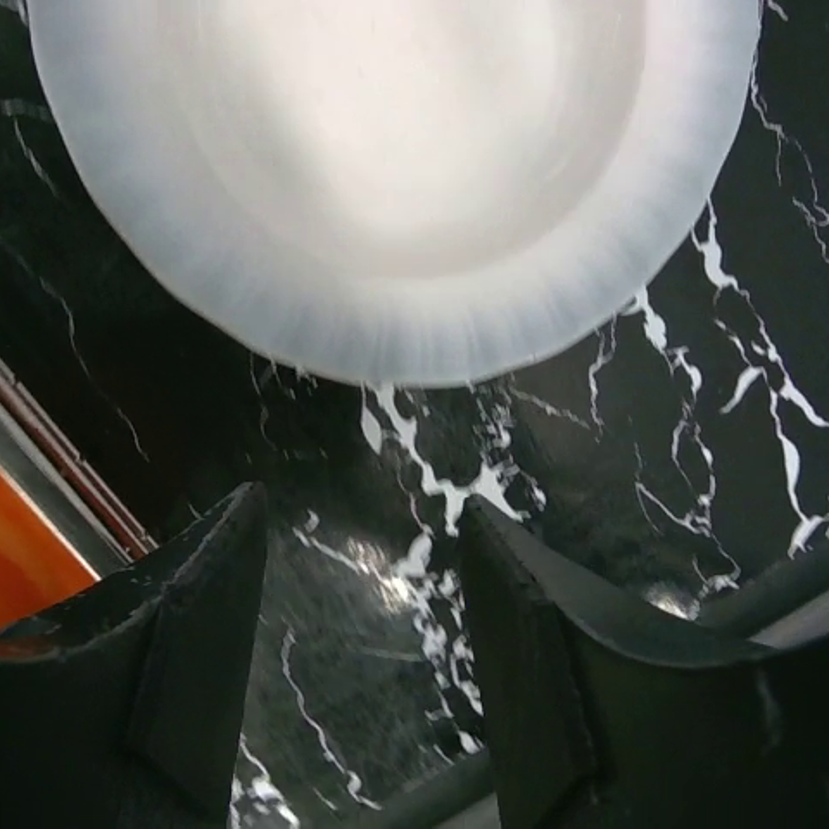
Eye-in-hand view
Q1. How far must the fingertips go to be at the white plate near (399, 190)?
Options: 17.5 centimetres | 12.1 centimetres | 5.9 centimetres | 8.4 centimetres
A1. 12.1 centimetres

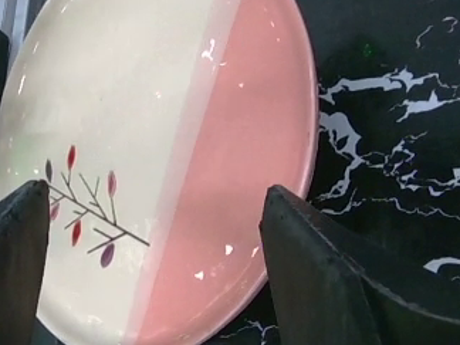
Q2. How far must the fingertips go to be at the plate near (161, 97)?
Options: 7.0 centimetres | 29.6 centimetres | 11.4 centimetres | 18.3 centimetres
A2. 11.4 centimetres

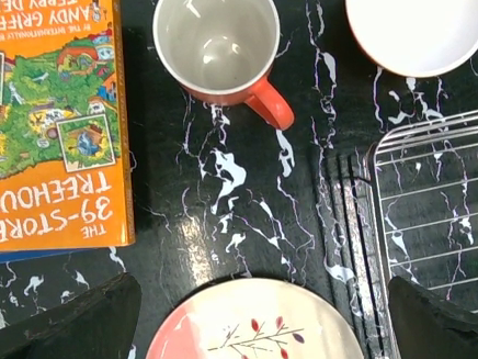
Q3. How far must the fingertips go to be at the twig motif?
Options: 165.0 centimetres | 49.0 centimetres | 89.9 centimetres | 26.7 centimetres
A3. 26.7 centimetres

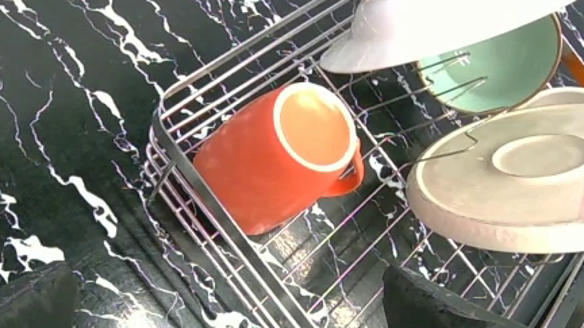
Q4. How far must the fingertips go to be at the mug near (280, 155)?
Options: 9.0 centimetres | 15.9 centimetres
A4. 15.9 centimetres

